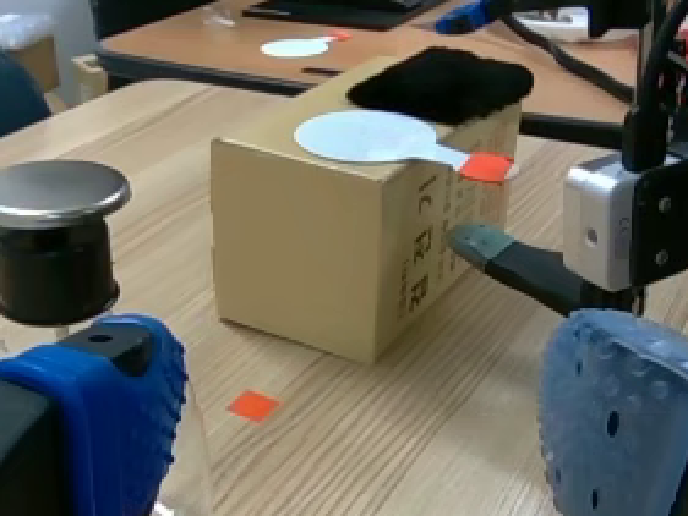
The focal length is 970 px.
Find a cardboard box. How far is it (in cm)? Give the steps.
Pixel: (331, 250)
Edge pixels: (250, 126), (421, 315)
Apparent size = sqrt((421 - 250)^2 + (315 - 126)^2) = 255 px
Real size ≈ 13.4 cm
Distance from the camera = focal length * real size / apparent size = 970 * 13.4 / 255 = 51.0 cm
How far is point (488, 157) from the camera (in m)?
0.450
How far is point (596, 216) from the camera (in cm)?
35.7
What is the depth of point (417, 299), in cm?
51.3
